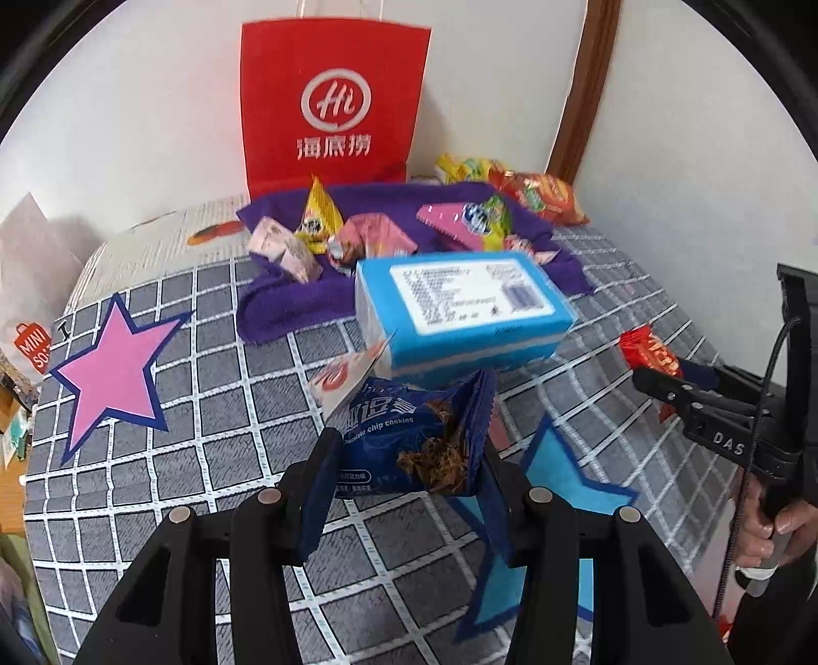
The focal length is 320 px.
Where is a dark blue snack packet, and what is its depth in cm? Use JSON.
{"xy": [407, 439], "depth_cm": 10.5}
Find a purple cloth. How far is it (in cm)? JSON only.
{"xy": [276, 306], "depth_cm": 22.3}
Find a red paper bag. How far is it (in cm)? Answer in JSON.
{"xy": [331, 91], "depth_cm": 26.0}
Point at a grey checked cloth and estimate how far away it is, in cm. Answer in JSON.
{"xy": [384, 590], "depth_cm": 13.3}
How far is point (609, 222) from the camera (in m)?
0.579
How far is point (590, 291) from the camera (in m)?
0.342
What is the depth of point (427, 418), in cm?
10.6
